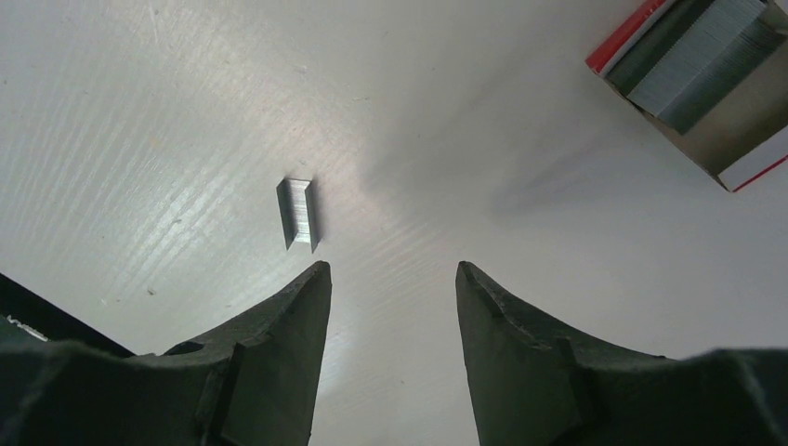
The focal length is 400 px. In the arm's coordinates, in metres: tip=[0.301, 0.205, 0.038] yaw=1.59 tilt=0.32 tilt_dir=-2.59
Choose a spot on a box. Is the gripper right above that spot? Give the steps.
Box: pixel (734, 144)
Going straight down, the gripper lands at: (404, 223)
Gap right in the picture ≈ 0.112 m
Gap up in the picture ≈ 0.046 m
Picture right, in the arm's axes = (cos(yaw), sin(yaw)) = (cos(1.59), sin(1.59)) = (-0.019, 1.000)
Picture up, in the arm's axes = (-sin(yaw), cos(yaw)) = (-1.000, -0.019)
Move = gap right × picture right + gap up × picture up = 0.112 × (-0.019, 1.000) + 0.046 × (-1.000, -0.019) = (-0.048, 0.111) m
Goal = tip + move = (0.301, 0.205) + (-0.048, 0.111) = (0.253, 0.316) m
Length of the move = √((-0.048)² + 0.111²) = 0.121 m
Lined up (within 0.02 m)? 0.121 ≥ 0.02, so no
